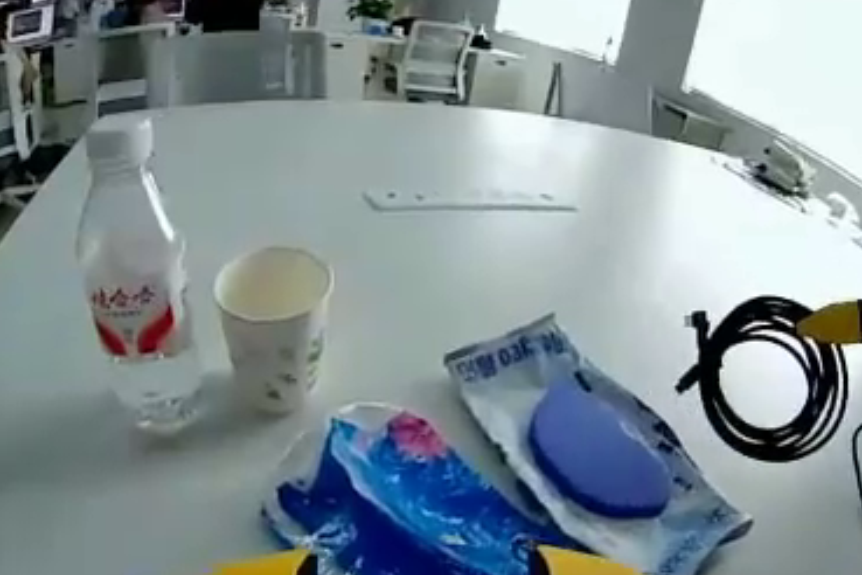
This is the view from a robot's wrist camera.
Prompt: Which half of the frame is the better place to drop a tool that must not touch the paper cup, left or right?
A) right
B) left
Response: A)

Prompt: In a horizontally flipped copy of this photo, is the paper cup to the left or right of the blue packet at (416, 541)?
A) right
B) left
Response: A)

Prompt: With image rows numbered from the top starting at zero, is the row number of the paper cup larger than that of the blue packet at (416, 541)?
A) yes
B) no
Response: B)

